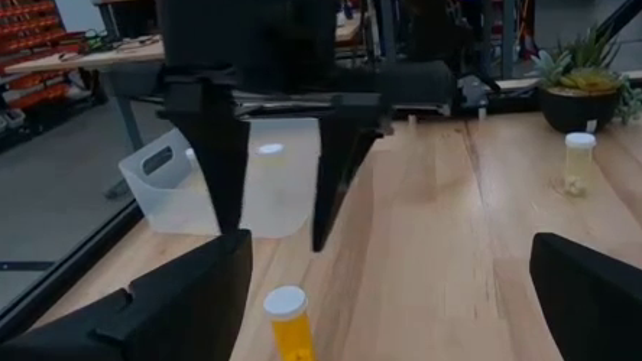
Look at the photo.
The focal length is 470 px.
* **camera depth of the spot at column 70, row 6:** 455.3 cm
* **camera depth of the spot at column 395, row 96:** 21.5 cm
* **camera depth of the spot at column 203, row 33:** 19.5 cm
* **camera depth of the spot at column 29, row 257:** 234.5 cm
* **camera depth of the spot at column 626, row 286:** 7.4 cm
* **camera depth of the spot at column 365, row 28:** 231.6 cm
